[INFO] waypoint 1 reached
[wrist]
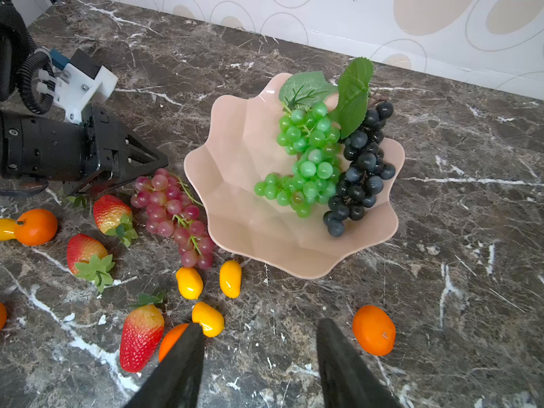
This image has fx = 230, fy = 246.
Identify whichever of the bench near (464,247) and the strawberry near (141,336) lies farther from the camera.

I think the bench.

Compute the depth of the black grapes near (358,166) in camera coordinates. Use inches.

Close to 10.0 in.

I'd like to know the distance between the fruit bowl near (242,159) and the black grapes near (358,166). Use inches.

It comes to 6.0 in.

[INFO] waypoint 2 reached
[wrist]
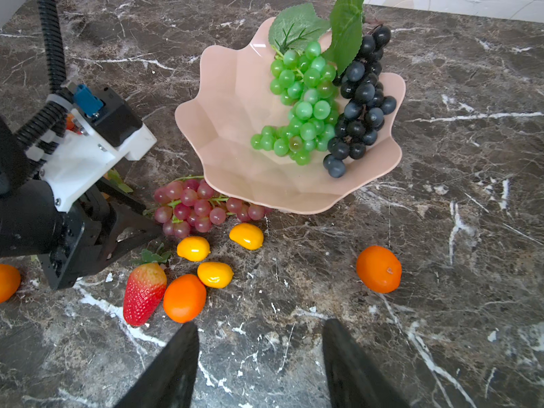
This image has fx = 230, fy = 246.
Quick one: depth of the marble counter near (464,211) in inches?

11.0 in.

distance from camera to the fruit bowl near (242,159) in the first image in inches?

The fruit bowl near (242,159) in the first image sits about 12.5 in away.

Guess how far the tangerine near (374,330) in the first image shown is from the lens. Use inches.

About 9.4 in from the camera.

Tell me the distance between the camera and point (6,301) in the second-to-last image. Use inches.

Roughly 10.1 in from the viewpoint.

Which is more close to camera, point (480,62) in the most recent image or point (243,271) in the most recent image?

Point (243,271) in the most recent image is nearer.

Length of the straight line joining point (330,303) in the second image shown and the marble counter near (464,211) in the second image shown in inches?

About 7.4 in, straight-line.

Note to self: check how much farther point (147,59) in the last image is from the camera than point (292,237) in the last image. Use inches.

That's about 4.1 in.

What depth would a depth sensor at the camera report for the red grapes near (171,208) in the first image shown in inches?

Looks like 10.8 in.

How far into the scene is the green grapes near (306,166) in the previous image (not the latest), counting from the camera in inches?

The green grapes near (306,166) in the previous image (not the latest) sits about 10.4 in away.

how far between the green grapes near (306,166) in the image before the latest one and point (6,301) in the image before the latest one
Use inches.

I get 15.1 in.

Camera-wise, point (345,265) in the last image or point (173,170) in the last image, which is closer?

Point (345,265) in the last image is in front.

